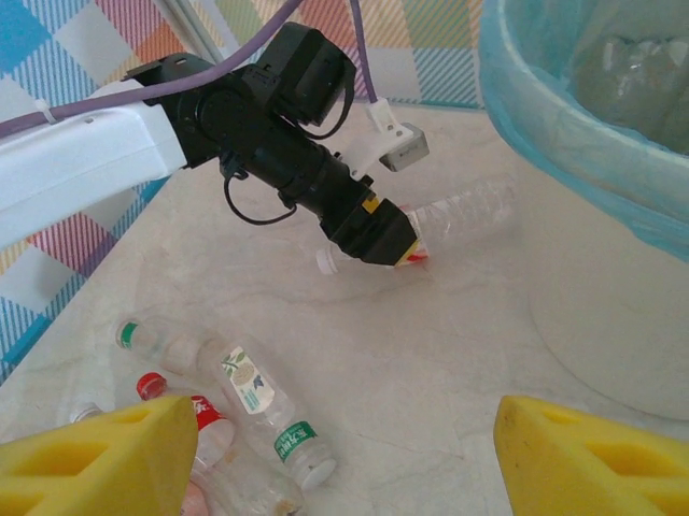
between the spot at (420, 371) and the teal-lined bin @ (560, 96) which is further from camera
The more distant is the spot at (420, 371).

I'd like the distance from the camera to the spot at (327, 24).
62.7 centimeters from the camera.

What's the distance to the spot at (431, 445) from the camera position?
Around 38.4 centimeters.

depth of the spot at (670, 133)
Roughly 29.8 centimeters from the viewpoint.

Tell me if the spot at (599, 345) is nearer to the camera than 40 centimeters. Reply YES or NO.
YES

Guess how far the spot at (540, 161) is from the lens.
16.9 centimeters.

